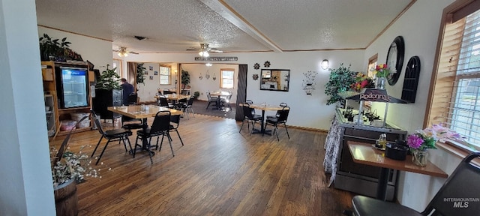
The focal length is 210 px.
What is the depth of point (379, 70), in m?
2.56
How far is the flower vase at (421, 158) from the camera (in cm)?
173.0
